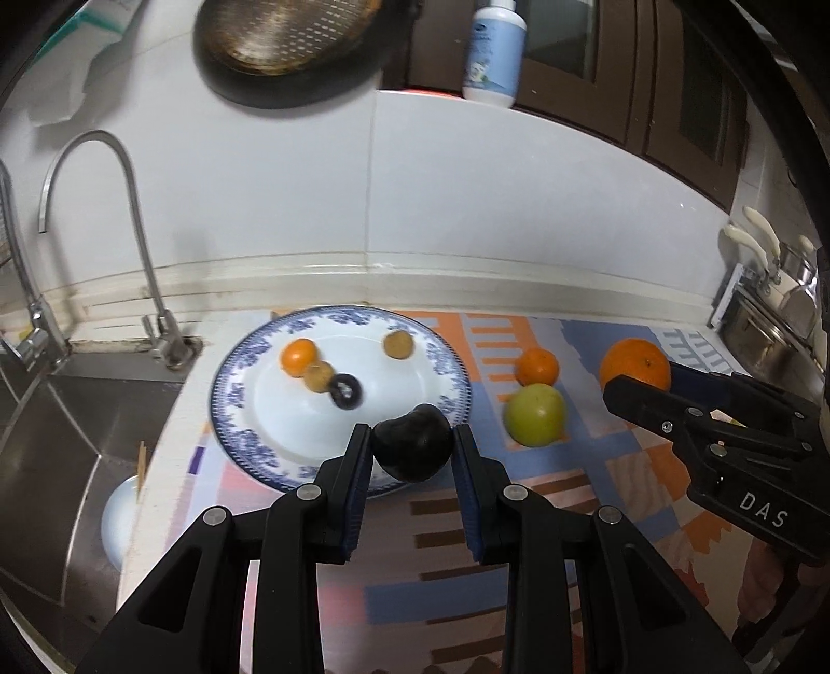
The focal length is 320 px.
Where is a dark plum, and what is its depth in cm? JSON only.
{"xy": [412, 448], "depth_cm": 10.5}
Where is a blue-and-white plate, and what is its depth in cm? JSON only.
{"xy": [243, 430], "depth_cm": 20.6}
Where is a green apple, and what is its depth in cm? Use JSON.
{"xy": [535, 415], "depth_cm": 21.3}
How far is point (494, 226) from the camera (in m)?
0.341
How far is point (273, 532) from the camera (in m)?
0.059
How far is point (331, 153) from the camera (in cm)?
26.8
